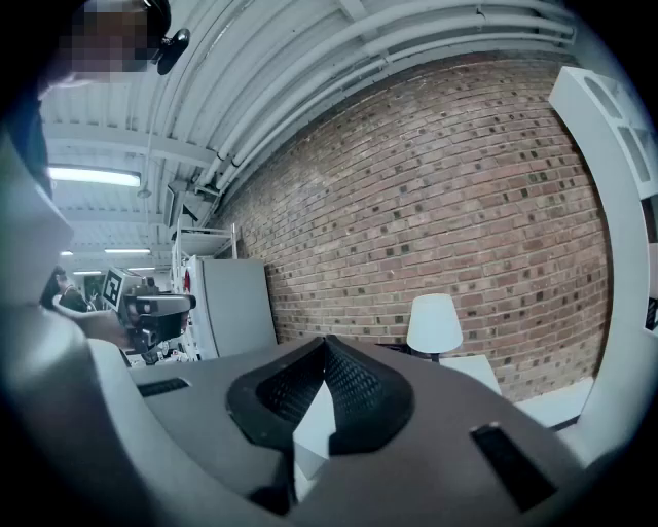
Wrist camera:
What's the distance from my viewpoint to point (205, 150)?

122.2 cm.

depth of point (293, 290) relative to point (450, 291), how much more

57.1 cm.

Point (200, 239) or point (403, 238), farther from camera?

Point (200, 239).

Give the depth of point (355, 135) relative to the camera.

83.9 cm.

